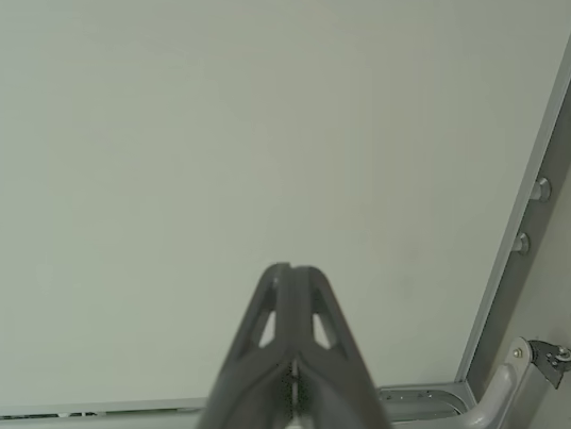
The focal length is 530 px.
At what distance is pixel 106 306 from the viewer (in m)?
0.77

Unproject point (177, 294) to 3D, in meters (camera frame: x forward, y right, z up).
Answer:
(0.777, -0.162, -0.120)

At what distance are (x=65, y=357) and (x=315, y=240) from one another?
439mm

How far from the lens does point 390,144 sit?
685 mm

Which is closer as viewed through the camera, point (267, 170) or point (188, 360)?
point (267, 170)

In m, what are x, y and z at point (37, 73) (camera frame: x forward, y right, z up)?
(0.586, -0.278, 0.157)

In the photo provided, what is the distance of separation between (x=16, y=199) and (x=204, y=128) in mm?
259

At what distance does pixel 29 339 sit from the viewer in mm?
787

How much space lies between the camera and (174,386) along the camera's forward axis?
2.901 ft

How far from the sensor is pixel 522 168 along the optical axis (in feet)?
2.38

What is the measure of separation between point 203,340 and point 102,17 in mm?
499

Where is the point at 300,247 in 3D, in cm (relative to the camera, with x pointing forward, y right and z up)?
(75.8, 2.2, -4.9)

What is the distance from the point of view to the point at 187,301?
0.79 metres

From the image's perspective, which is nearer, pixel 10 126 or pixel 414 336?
pixel 10 126

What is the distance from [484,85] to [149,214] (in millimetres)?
458

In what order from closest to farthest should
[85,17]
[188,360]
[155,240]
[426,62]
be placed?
1. [85,17]
2. [426,62]
3. [155,240]
4. [188,360]

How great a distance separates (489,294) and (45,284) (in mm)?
683

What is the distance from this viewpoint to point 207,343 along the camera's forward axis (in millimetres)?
839

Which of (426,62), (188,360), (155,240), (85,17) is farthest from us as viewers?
(188,360)

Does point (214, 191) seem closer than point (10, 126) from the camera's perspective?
No

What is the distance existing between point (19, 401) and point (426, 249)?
0.72 metres

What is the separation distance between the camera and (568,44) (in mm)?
636

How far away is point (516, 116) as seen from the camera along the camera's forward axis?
2.232 feet
